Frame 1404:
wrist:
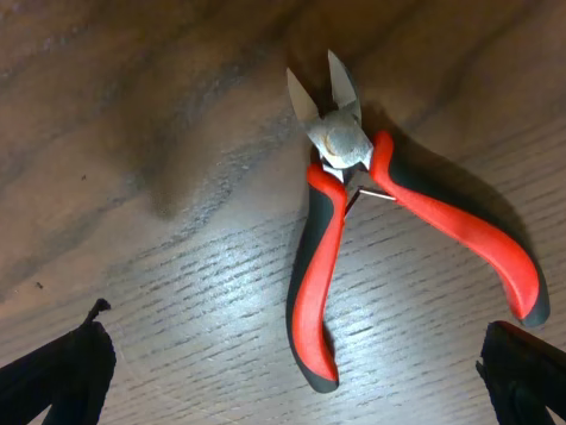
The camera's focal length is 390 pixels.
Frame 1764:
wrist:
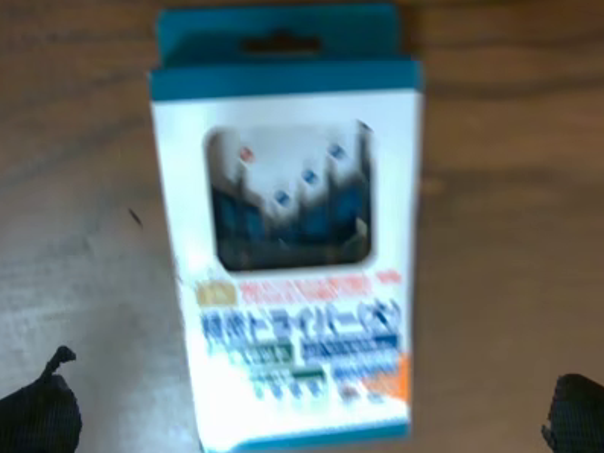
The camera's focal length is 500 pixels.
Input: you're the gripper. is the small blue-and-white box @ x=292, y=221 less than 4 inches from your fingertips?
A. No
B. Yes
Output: B
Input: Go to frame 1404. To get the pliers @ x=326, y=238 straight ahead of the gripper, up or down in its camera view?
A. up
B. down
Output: A
